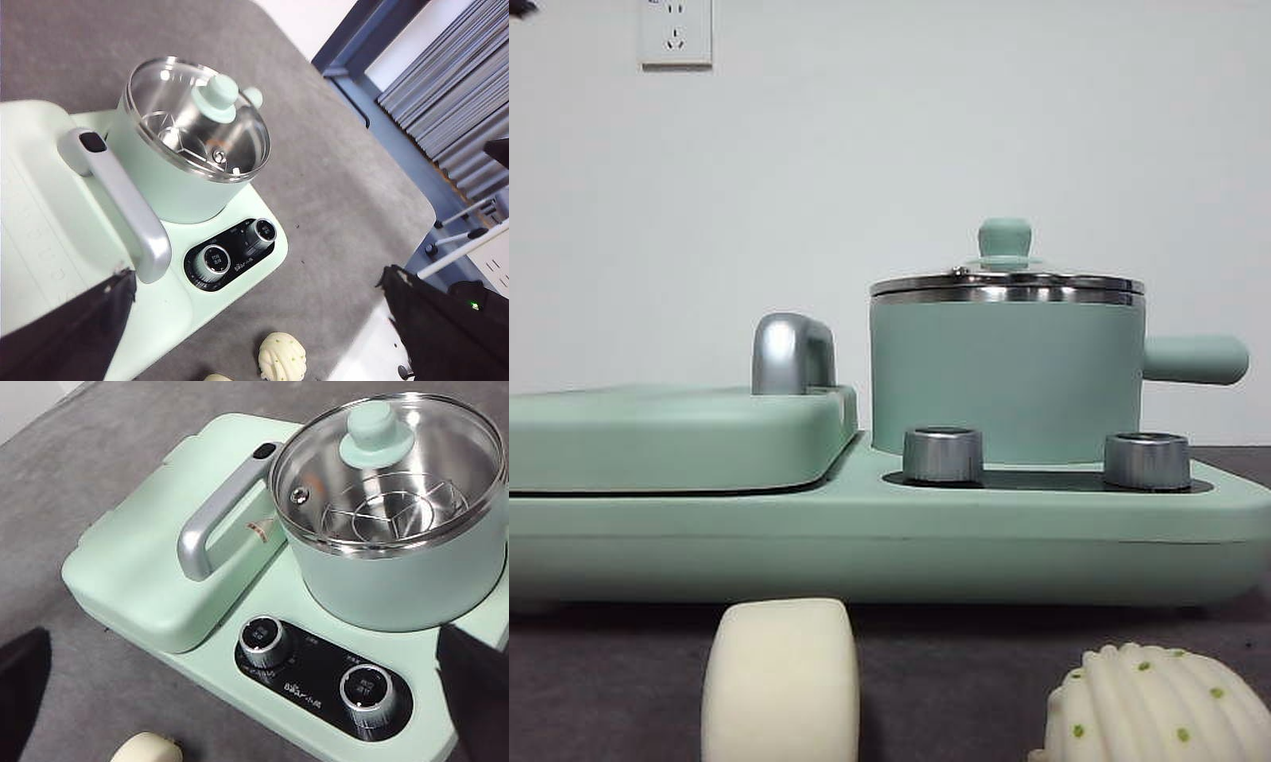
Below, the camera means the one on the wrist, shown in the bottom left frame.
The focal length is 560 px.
TCP approach distance the green knob at (377, 433): 0.231 m.
gripper lateral delta to the green knob at (377, 433): 0.081 m right.
